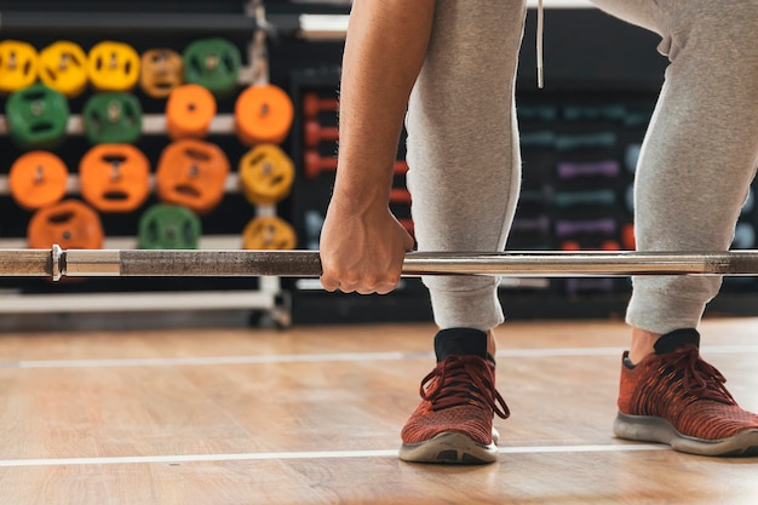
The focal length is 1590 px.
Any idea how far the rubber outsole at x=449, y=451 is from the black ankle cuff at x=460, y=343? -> 0.15 meters
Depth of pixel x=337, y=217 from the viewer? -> The depth is 1.83 meters.
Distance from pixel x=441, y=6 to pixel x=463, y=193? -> Around 0.22 meters, point to point.
